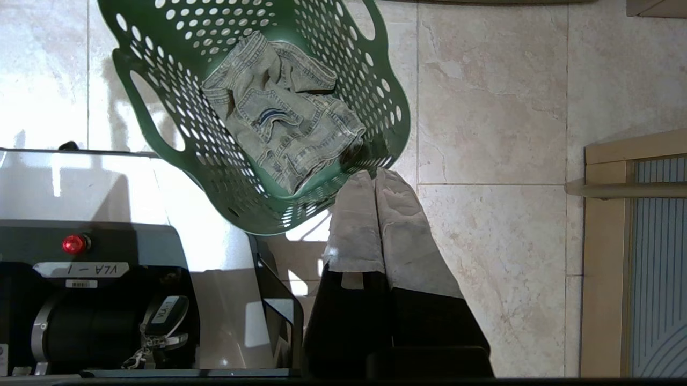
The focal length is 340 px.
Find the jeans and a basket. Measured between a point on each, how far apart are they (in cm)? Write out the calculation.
Jeans: at (284, 123), depth ≈ 66.4 cm
Basket: at (188, 43), depth ≈ 60.4 cm
Offset across the image ≈ 20.8 cm
Depth offset = 66.4 − 60.4 = 6.0 cm
Straight-line distance = √(offset across the image² + depth offset²) = √(20.8² + 6.0²) = 21.6 cm
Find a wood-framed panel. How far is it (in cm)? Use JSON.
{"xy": [607, 214], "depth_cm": 72.0}
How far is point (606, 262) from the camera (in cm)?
72.4
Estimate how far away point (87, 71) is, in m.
0.70
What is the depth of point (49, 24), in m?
0.69
